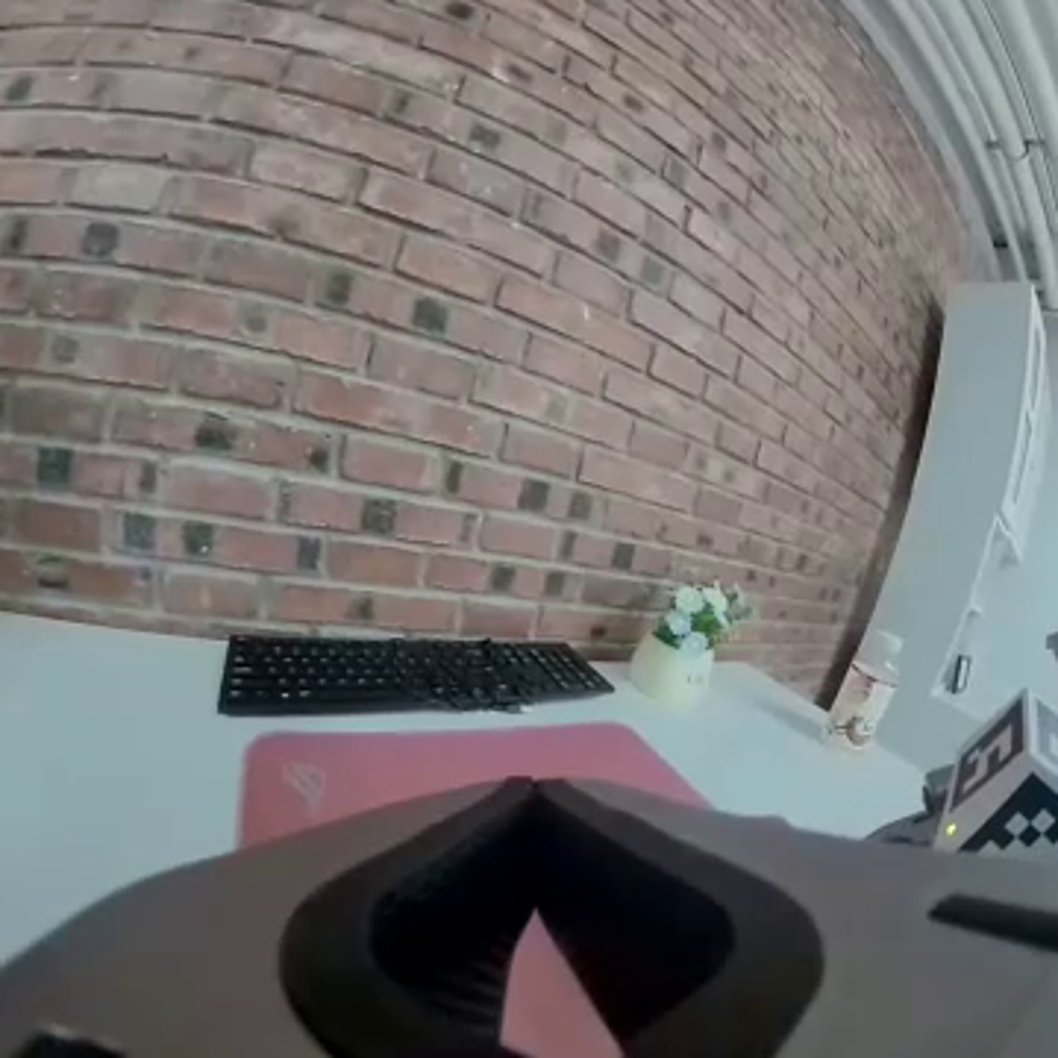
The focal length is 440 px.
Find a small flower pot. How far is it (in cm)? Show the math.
Pixel: (665, 671)
Edges: (632, 662), (705, 683)
Apparent size = √((705 − 632)² + (683 − 662)²) = 76 px
True size ≈ 11.2 cm
Depth = focal length × true size / apparent size = 440 × 11.2 / 76 = 64.8 cm
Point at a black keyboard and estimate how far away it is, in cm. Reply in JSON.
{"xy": [274, 677], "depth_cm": 37.9}
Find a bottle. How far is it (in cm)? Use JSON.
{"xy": [868, 689], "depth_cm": 53.3}
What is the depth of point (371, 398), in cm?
45.2
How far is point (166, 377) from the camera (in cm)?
34.8
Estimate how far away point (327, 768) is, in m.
0.31
